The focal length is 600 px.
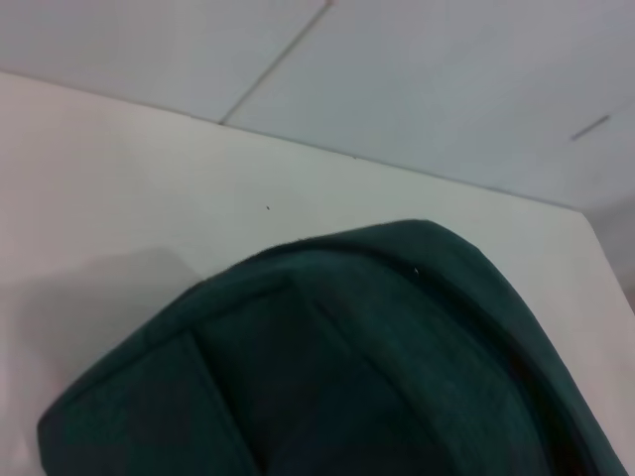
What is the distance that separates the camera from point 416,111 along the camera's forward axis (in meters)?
0.516

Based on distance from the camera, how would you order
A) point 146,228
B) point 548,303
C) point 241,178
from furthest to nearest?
point 548,303, point 241,178, point 146,228

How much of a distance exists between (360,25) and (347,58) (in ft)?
0.104

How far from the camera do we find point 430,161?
0.612 metres

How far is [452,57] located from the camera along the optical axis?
0.456 m

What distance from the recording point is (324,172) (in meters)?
0.521

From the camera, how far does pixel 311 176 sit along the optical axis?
505 mm

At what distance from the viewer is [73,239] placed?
0.333m

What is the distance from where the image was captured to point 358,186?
54.6 cm

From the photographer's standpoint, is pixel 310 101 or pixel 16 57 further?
pixel 310 101

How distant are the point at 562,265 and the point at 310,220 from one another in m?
0.424

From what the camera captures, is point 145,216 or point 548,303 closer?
point 145,216

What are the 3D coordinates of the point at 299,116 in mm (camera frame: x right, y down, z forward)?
(-10, -99, 479)

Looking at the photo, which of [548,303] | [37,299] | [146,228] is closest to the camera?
[37,299]

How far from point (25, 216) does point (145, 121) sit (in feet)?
0.387

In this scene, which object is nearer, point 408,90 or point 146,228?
point 146,228

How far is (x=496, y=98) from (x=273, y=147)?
7.91 inches

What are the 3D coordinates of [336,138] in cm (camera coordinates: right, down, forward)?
(2.2, -8.9, 52.5)

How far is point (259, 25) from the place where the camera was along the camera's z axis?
373 mm

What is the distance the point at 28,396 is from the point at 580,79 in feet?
1.614

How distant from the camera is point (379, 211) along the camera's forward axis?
0.549m

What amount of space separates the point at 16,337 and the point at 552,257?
63.5 cm

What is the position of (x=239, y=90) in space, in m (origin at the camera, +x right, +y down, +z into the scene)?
(-0.051, -0.106, 0.427)
